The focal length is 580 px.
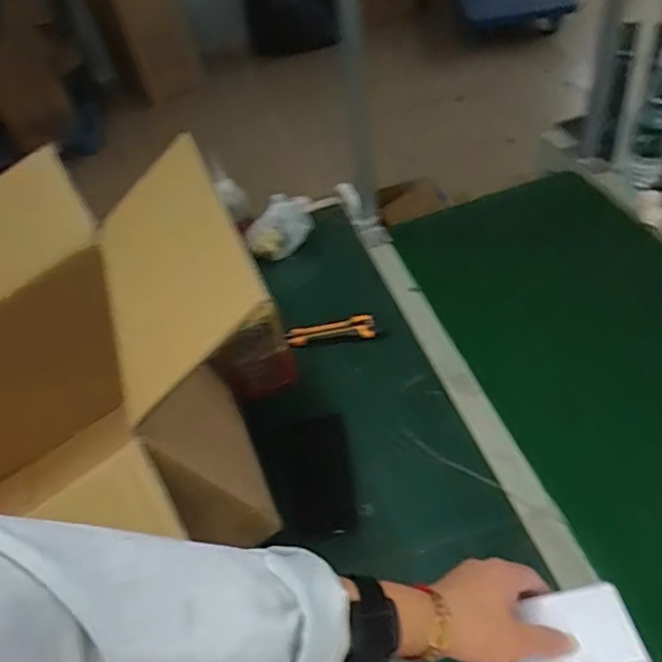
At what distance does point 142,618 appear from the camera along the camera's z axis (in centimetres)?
30.9

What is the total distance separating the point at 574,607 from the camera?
48.0cm

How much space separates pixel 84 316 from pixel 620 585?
1064 millimetres

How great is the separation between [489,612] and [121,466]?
31.0 cm

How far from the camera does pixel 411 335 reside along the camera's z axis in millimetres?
858

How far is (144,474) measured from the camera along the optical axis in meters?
0.476

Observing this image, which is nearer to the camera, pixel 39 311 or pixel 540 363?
pixel 39 311

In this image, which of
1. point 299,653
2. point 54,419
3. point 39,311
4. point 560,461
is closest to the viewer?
point 299,653

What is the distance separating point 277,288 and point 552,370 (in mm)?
556

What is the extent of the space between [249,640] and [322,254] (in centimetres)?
75.4

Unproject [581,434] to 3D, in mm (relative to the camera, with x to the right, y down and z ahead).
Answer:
(485, 201, 1116)

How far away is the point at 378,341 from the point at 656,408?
0.576m

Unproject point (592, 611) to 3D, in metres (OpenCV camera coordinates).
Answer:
(0.216, 0.232, 0.475)

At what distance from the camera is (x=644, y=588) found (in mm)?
1075

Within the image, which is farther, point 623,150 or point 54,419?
point 623,150

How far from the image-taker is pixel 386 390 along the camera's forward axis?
82.0 centimetres

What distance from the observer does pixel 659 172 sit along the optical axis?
102.4cm

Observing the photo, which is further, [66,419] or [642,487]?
[642,487]

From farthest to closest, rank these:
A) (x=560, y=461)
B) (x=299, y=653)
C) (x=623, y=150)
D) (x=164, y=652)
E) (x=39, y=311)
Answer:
1. (x=560, y=461)
2. (x=623, y=150)
3. (x=39, y=311)
4. (x=299, y=653)
5. (x=164, y=652)

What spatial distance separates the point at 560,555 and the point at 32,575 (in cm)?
53.8

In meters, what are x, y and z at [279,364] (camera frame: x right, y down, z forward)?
(-0.071, 0.047, 0.799)

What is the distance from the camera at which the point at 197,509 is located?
21.01 inches

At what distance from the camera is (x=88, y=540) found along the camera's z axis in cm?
32.4
